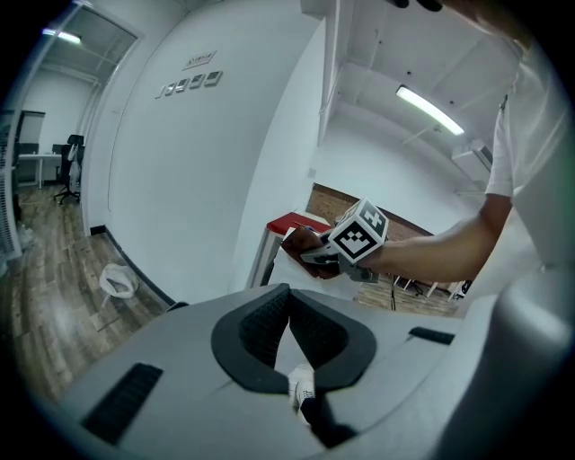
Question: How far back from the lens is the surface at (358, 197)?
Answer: From the lens, the surface at (358, 197) is about 105.9 in away.

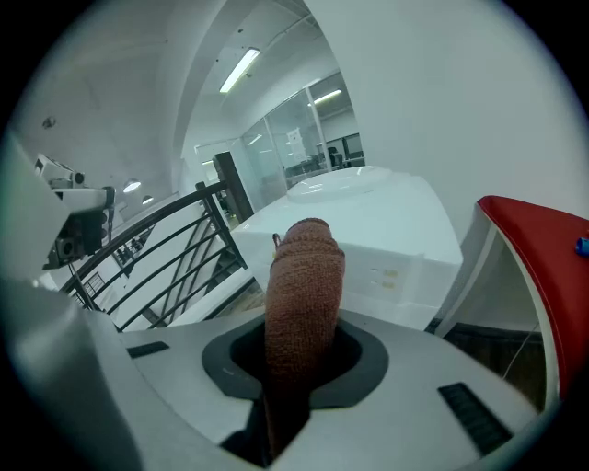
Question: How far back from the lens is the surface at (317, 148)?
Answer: From the lens, the surface at (317, 148) is about 93.7 in away.

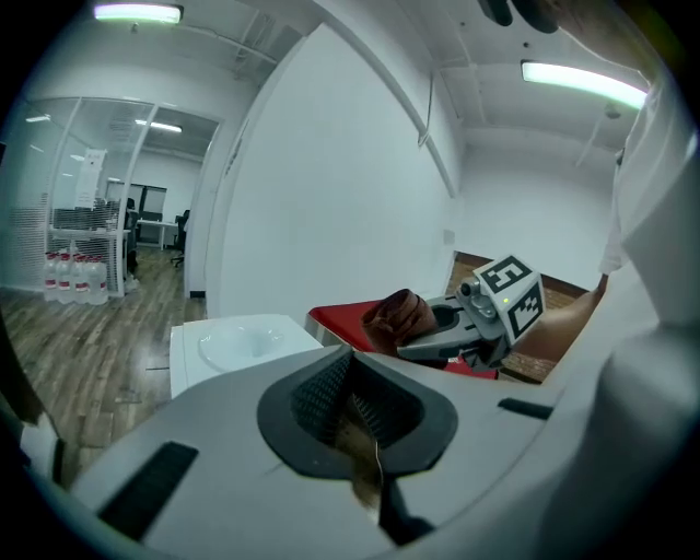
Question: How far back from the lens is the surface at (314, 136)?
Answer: From the lens, the surface at (314, 136) is about 20.3 in away.

